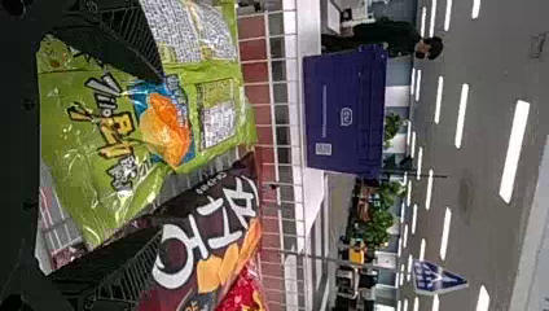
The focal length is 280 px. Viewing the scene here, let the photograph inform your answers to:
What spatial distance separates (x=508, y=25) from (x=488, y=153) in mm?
1978

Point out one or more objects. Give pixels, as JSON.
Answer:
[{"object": "green snack bag", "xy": [84, 141]}]

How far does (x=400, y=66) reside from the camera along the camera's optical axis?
1047.6cm

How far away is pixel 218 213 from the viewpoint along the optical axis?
0.863 feet

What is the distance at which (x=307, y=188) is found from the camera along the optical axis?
138.5cm

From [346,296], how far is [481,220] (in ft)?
13.164

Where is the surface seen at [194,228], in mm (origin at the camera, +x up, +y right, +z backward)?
(-62, -66, -232)

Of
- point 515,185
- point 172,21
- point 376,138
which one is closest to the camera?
point 172,21

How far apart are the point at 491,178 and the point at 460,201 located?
1.150 meters

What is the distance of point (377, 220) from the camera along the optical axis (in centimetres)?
935.4

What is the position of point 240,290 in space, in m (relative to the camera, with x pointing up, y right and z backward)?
(-0.169, -0.043, -0.346)

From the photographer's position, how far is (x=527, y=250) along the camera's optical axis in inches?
11.94

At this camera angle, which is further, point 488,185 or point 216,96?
point 488,185

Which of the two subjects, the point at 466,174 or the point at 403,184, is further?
the point at 403,184

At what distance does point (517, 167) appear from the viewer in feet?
11.432

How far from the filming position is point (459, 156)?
546.7 cm

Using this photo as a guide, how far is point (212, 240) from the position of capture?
0.247m

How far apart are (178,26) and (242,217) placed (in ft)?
0.611
